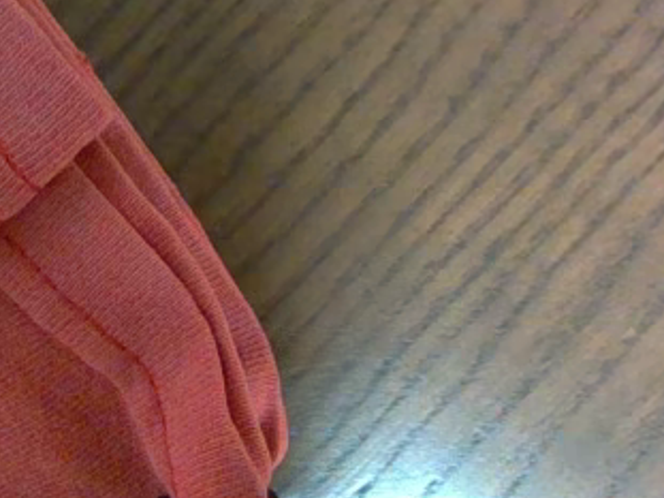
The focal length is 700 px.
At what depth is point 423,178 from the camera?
0.328 feet

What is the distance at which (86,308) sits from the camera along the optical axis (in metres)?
0.088

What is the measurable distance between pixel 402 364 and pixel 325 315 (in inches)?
0.53

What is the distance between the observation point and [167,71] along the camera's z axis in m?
0.091

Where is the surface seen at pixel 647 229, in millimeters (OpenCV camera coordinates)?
(45, -2, 108)

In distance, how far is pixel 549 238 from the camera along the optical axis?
10.5cm

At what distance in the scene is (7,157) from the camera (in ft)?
0.270

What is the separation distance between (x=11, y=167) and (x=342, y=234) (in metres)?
0.045

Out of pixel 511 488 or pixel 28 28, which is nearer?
pixel 28 28

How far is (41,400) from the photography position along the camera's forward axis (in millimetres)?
89

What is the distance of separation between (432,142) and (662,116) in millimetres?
34

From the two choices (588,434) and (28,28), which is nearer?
(28,28)

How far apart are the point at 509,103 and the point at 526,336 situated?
33 millimetres

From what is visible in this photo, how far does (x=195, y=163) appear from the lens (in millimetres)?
92

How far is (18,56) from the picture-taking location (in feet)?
0.266

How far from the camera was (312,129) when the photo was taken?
0.096 m

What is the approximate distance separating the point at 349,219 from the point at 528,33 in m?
0.035

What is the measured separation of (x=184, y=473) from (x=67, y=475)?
0.74 inches

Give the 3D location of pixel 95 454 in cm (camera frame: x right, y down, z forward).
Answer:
(-3.3, 2.8, 9.0)

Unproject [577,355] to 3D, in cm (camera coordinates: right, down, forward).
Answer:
(3.5, 1.6, 10.7)
